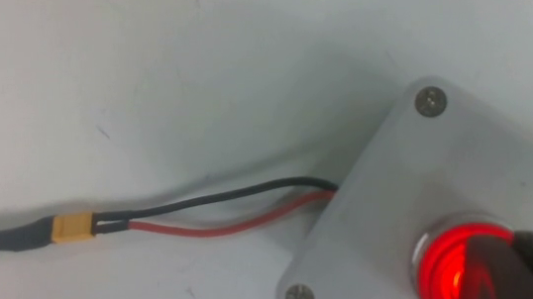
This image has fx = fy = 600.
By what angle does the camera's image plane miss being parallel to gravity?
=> 79 deg
